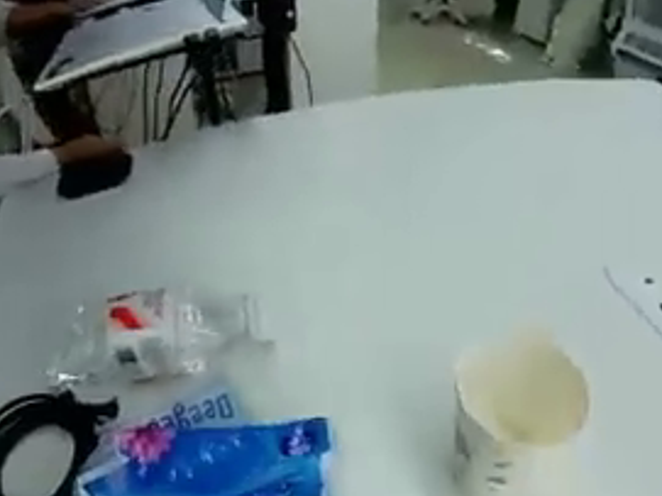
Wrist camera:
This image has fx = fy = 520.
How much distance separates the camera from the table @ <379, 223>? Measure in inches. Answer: 19.0 inches.
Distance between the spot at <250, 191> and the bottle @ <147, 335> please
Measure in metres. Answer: 0.257 metres.
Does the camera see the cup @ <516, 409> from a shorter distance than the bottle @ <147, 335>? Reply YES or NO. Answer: YES.
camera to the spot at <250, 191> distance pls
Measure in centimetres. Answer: 54.5 centimetres.
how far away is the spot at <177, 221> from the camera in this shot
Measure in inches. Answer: 20.1 inches.
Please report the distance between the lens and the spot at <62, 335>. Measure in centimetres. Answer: 39.0 centimetres.
